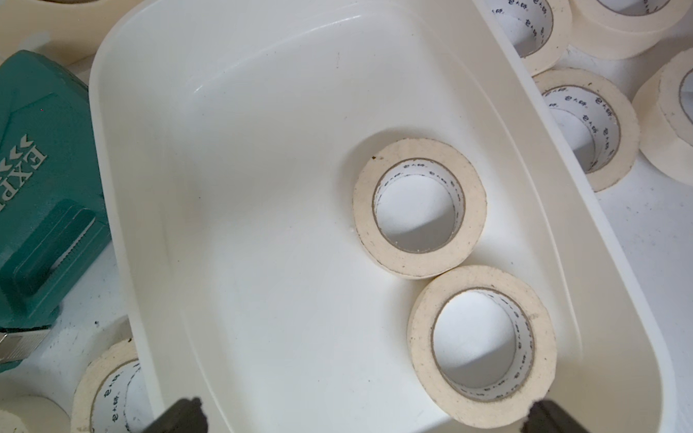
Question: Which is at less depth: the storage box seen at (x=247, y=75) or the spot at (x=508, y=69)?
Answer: spot at (x=508, y=69)

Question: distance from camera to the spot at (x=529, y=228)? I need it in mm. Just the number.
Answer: 298

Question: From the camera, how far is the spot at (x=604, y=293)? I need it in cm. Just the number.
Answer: 23.4

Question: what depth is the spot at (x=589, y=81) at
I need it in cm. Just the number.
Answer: 30.5

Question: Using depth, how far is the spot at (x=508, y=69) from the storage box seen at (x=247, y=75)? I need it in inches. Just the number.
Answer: 10.4

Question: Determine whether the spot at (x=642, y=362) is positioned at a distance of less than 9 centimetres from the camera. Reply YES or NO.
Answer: NO

